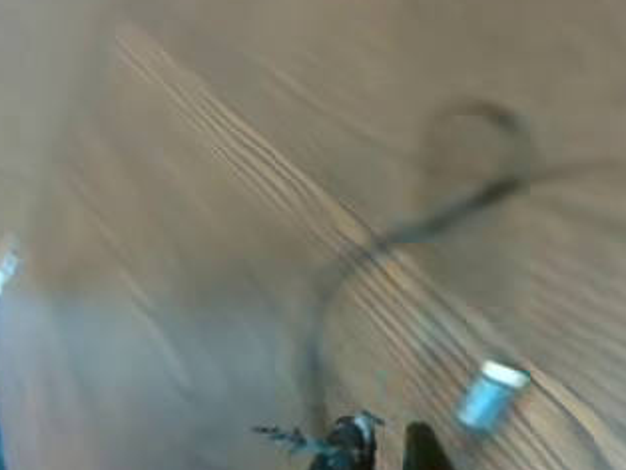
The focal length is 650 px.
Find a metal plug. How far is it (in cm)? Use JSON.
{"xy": [491, 397], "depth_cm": 27.1}
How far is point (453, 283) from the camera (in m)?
0.301
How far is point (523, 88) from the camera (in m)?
0.303
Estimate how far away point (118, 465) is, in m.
0.475
